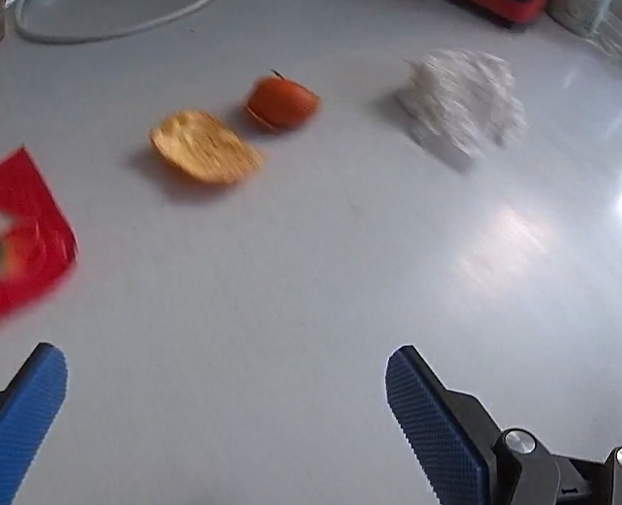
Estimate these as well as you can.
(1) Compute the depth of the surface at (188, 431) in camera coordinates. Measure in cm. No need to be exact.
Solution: 15
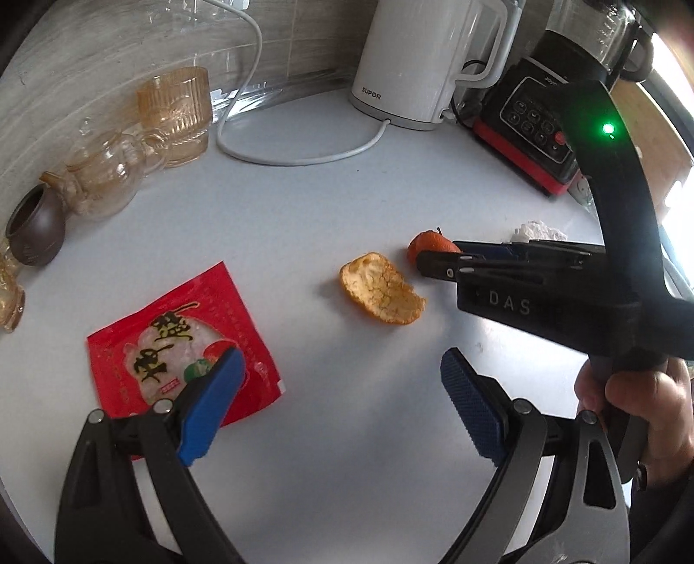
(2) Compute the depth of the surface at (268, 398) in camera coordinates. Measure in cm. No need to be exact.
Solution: 12
